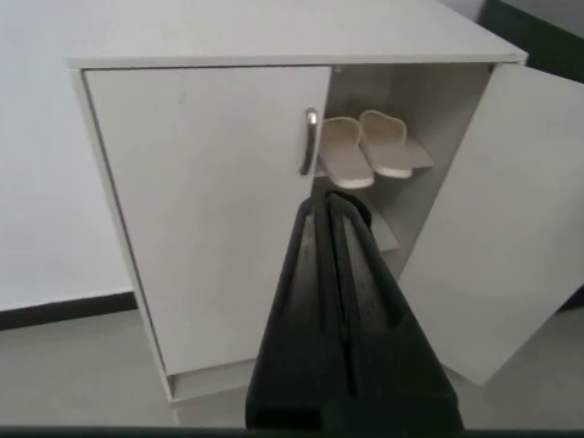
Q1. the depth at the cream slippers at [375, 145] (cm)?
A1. 63.8

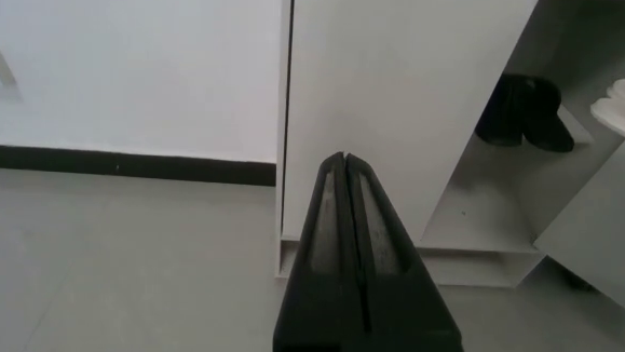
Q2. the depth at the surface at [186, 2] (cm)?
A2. 59.3

